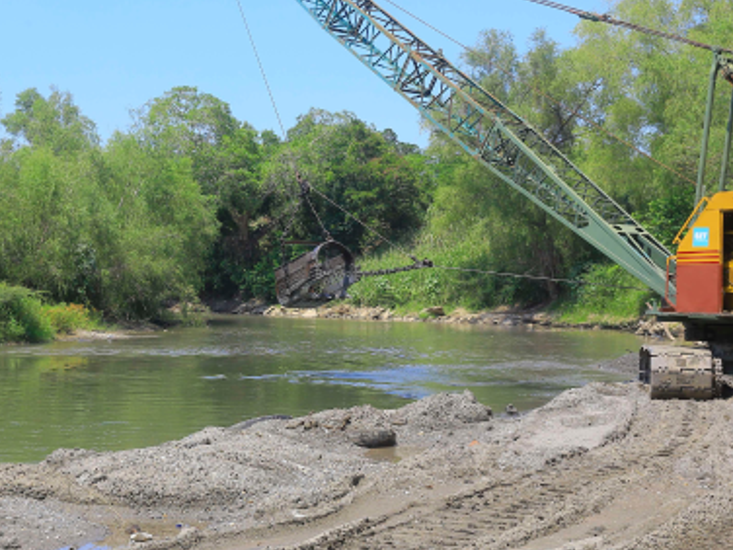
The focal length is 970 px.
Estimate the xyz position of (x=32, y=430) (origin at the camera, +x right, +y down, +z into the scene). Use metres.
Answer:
(-4.01, 1.86, 11.81)

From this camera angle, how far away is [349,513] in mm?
7268

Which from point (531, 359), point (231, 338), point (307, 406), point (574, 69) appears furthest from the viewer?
point (574, 69)

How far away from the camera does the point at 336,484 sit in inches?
325

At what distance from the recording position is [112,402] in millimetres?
14451

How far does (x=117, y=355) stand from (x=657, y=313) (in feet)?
44.6

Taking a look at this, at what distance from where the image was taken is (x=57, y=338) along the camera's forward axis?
92.3 feet

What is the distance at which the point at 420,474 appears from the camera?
858 cm

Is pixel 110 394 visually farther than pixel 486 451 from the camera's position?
Yes

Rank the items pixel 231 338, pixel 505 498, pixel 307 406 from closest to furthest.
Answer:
1. pixel 505 498
2. pixel 307 406
3. pixel 231 338

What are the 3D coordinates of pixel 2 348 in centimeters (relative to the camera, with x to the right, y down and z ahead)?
(-916, 184, 2478)

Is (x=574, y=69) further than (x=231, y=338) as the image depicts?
Yes

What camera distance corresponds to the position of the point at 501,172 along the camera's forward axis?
82.0 feet

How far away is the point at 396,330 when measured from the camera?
35058mm

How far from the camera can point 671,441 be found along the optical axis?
9.99 metres

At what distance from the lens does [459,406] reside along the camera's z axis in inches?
499

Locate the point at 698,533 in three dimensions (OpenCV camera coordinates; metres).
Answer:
(2.13, 1.66, 6.23)

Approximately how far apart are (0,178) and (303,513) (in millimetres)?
26646

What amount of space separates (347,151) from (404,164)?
3.52 m

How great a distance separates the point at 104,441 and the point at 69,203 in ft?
73.9

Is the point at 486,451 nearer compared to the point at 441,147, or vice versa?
the point at 486,451

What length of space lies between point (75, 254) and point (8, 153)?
10159 mm

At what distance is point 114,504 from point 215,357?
15.1 m
